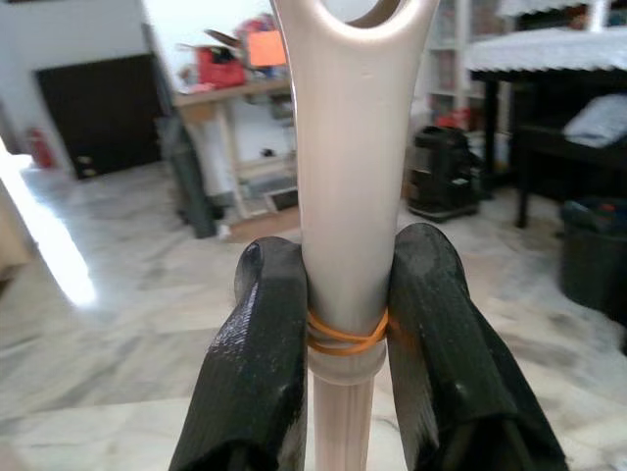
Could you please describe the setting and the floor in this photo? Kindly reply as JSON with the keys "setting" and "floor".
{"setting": "indoor room", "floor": "shiny, pale marble-like floor"}
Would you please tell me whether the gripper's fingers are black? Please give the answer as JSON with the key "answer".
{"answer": "yes"}
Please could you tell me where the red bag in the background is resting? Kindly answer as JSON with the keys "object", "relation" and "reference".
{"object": "red bag", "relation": "on", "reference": "wooden table"}
What's the distance from my viewpoint to the pale broom handle seen at x=352, y=177? Tell me briefly.
Maybe 72 millimetres.
